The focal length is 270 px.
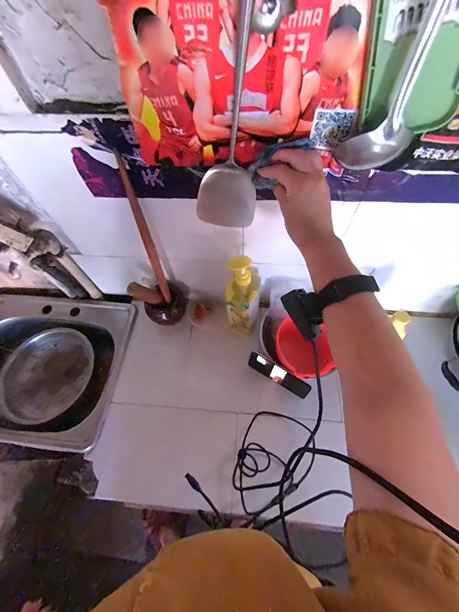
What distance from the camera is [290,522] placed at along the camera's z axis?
55.5 cm

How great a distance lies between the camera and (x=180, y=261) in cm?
67.0

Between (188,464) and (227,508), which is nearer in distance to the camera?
(227,508)

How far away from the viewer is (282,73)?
1.002 ft

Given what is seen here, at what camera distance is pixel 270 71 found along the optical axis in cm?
30.6

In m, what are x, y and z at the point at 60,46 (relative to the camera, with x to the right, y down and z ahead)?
(-0.198, -0.305, 0.315)

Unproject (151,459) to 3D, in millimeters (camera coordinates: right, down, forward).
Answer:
(-189, 372, 649)

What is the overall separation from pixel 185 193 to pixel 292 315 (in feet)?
0.95

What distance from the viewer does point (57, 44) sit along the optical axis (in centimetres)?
31.3

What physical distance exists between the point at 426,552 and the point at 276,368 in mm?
530

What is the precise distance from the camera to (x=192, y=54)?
11.79 inches

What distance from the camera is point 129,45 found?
299 mm

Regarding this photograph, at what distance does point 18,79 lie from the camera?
339 millimetres

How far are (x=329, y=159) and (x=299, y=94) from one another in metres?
0.10

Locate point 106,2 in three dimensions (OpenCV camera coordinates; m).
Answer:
(-0.125, -0.310, 0.275)

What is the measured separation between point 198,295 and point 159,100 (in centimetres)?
51.6

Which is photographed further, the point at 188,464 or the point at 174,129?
the point at 188,464

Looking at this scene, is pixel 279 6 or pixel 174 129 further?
pixel 174 129

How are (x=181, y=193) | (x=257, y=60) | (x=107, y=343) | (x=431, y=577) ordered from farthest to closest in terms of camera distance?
(x=107, y=343) > (x=181, y=193) > (x=257, y=60) > (x=431, y=577)

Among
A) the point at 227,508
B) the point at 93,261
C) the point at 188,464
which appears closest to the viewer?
the point at 227,508

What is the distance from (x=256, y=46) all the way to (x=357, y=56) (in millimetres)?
109

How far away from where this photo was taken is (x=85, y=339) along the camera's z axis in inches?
32.64

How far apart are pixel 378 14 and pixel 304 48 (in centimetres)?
6.9
